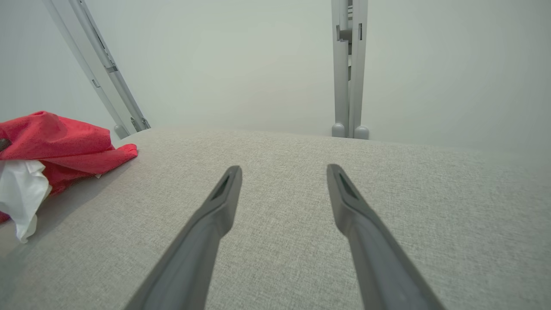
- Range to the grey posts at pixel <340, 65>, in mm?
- It's 554 mm away.
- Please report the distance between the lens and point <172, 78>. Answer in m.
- Around 0.851 m.
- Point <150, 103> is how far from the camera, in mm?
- About 1008 mm.
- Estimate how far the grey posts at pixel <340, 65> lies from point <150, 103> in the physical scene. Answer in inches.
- Looks like 35.1 in.
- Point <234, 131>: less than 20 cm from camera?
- no
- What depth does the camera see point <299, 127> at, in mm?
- Point <299, 127> sits about 717 mm away.
